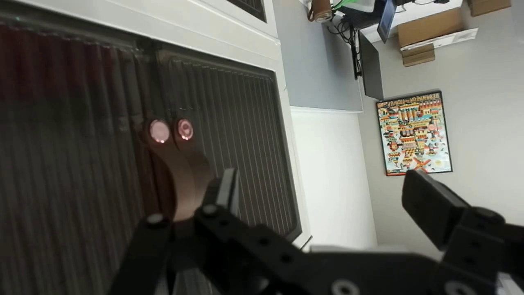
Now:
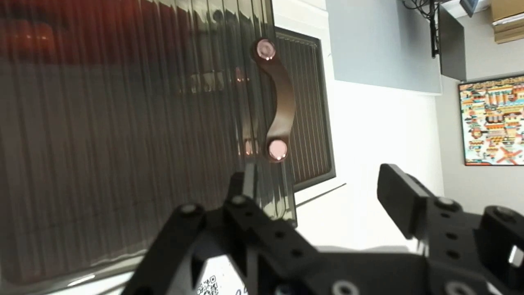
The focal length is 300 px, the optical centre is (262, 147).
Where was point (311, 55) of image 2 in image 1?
[266, 89]
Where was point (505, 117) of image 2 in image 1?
[415, 131]
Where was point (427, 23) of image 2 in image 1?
[348, 47]
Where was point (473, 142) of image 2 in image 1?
[391, 154]
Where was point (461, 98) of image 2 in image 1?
[379, 115]
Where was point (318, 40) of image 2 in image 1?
[273, 72]
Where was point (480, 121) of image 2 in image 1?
[396, 135]
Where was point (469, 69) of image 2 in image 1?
[385, 89]
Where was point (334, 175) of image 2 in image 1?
[300, 231]
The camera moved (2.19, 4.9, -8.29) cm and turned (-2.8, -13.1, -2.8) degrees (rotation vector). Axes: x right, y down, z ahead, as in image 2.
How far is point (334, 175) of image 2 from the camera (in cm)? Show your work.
Match in image 1: (300, 231)
Lens distortion: small
With the camera's turn undone = (300, 231) rotated by (2.8, 13.1, 2.8) degrees = (368, 223)
Disparity in y = 223 - 175 = 48 px
Pixels from centre = 223 - 147 = 76 px
Depth = (focal length × move down - pixels from centre × move ahead) / disparity = (300 × 4.9 - 76 × (-8.29)) / 48 = (1470 - (-630.04)) / 48 = 2100.04 / 48 = 43.8 cm
